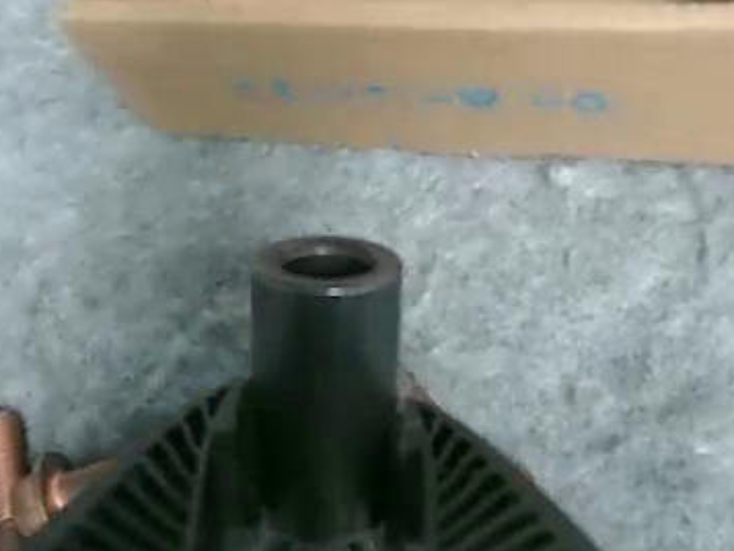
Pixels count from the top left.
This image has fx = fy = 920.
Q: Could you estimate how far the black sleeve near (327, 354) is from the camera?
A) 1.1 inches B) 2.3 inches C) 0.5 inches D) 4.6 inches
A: D
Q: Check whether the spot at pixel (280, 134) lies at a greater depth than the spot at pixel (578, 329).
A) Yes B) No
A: A
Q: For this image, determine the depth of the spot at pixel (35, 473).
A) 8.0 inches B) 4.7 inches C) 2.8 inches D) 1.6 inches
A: A
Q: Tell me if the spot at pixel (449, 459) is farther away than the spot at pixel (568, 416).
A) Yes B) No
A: B
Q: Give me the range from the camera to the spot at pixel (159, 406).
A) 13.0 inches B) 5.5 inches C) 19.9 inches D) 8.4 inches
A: D
